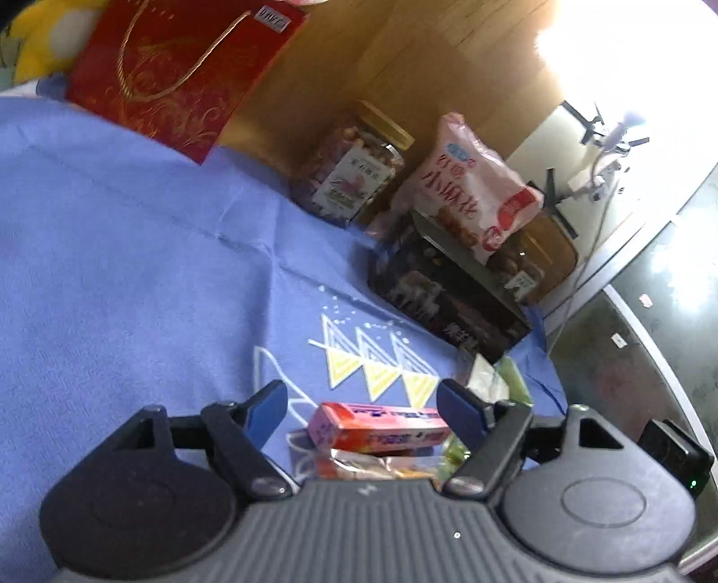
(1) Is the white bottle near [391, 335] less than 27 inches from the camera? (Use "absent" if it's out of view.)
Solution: absent
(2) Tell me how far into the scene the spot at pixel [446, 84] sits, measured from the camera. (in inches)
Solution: 16.0 inches
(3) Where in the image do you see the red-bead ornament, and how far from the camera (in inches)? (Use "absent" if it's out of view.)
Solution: absent
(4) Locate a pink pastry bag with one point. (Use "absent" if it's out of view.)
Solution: [471, 189]
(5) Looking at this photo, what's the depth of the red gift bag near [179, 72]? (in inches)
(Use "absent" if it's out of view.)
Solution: 9.1 inches
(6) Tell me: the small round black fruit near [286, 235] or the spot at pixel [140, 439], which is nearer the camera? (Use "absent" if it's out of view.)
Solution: absent
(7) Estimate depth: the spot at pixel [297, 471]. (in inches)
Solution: 6.4 inches
